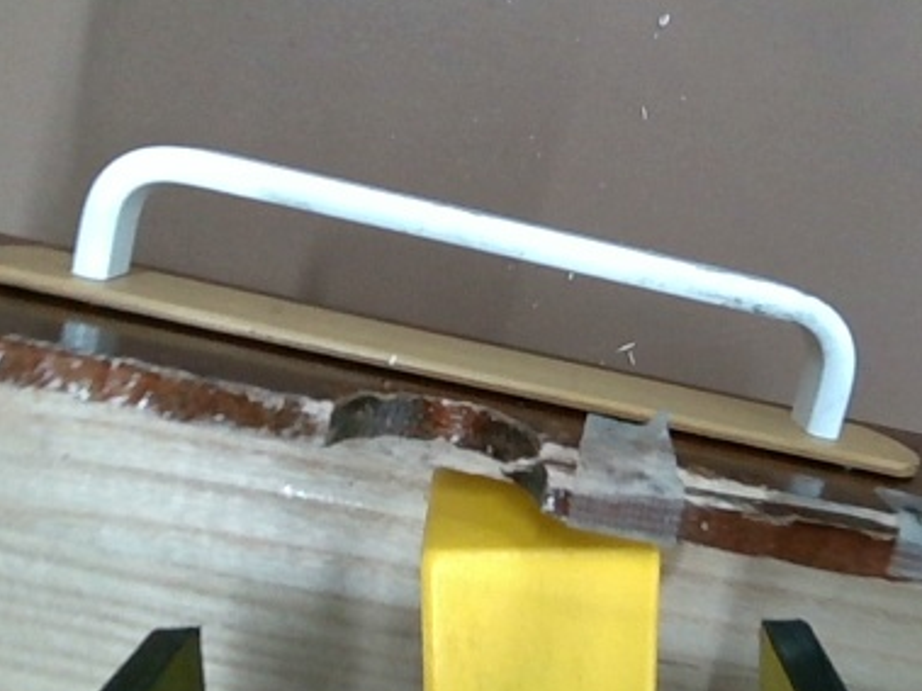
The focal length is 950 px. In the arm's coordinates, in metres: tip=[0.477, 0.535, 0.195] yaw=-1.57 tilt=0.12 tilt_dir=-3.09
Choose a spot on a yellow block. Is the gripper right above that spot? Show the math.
Yellow block: pixel (536, 609)
Going straight down, the gripper lands at: (489, 571)
Gap right in the picture ≈ 0.009 m
Gap up in the picture ≈ -0.009 m
Picture right, in the arm's axes = (cos(yaw), sin(yaw)) = (cos(-1.57), sin(-1.57)) = (0.001, -1.000)
Picture up, in the arm's axes = (-sin(yaw), cos(yaw)) = (1.000, 0.001)
Move = gap right × picture right + gap up × picture up = 0.009 × (0.001, -1.000) + (-0.009) × (1.000, 0.001) = (-0.009, -0.009) m
New position = tip + move = (0.477, 0.535) + (-0.009, -0.009) = (0.468, 0.526) m
Distance to move = √((-0.009)² + (-0.009)²) = 0.013 m
Lined up (within 0.02 m)? 0.013 < 0.02, so yes
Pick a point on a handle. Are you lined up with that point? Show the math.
Handle: pixel (110, 215)
Going straight down, the gripper lands at: (489, 571)
Gap right in the picture ≈ -0.076 m
Gap up in the picture ≈ 0.069 m
Picture right, in the arm's axes = (cos(yaw), sin(yaw)) = (cos(-1.57), sin(-1.57)) = (0.001, -1.000)
Picture up, in the arm's axes = (-sin(yaw), cos(yaw)) = (1.000, 0.001)
Move = gap right × picture right + gap up × picture up = -0.076 × (0.001, -1.000) + 0.069 × (1.000, 0.001) = (0.069, 0.076) m
New position = tip + move = (0.477, 0.535) + (0.069, 0.076) = (0.546, 0.611) m
Distance to move = √(0.069² + 0.076²) = 0.103 m
Lined up (within 0.02 m)? 0.103 ≥ 0.02, so no
